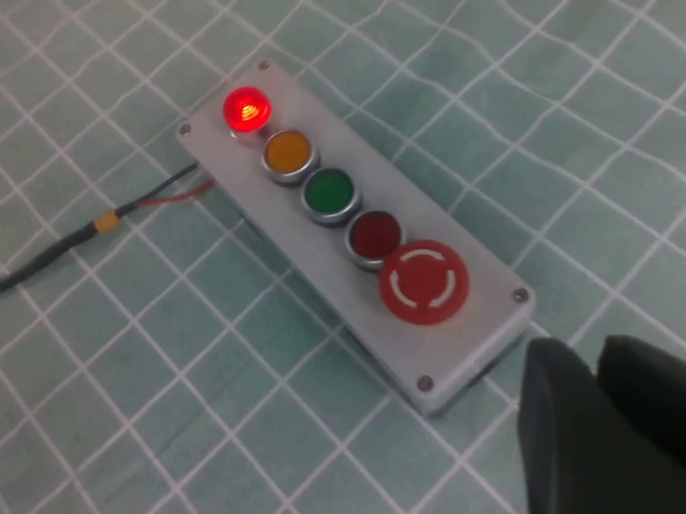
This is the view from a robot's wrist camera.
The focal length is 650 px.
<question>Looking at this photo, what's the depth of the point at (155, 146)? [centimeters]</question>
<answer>It's about 43.6 centimeters away.</answer>
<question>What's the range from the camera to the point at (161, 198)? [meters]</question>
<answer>0.418 meters or so.</answer>
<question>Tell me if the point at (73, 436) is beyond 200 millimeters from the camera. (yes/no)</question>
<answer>Yes.</answer>
